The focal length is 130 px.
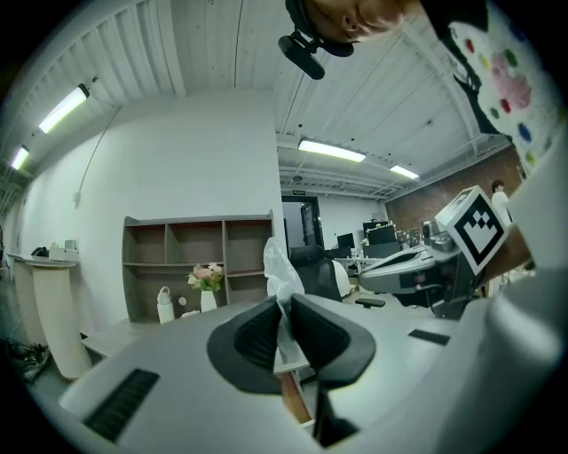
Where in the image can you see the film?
(278, 271)

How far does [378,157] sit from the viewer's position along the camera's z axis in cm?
231.7

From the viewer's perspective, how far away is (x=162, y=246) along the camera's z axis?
613mm

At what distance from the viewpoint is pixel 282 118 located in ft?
5.127

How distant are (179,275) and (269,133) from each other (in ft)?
3.908

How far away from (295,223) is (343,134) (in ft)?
8.063

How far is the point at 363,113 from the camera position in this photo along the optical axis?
1391 millimetres

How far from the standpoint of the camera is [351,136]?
1858mm

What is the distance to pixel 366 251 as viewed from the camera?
2.230 meters

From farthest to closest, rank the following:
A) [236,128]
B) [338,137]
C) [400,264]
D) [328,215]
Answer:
[328,215] > [338,137] > [236,128] > [400,264]

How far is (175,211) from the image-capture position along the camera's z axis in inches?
26.55

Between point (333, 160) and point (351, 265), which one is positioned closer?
point (333, 160)

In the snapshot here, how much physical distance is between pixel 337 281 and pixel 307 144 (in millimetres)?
1988

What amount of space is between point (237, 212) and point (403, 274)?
0.790m

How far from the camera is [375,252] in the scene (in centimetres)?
201.7

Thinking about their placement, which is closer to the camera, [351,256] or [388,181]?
[351,256]

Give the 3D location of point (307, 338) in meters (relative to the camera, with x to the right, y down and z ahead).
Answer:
(0.017, 0.083, 0.082)

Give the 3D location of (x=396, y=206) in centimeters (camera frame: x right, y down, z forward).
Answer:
(377.7, -72.1, 371.7)
